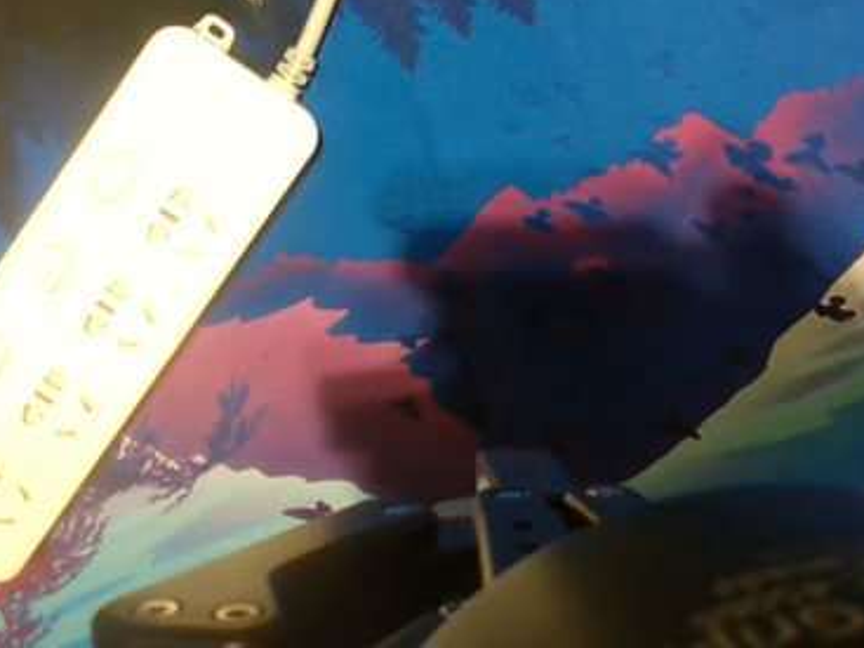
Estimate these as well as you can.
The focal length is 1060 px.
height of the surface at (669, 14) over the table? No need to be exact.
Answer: 0 inches
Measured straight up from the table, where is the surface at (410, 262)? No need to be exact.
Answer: 0 inches
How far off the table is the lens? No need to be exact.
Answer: 16 inches
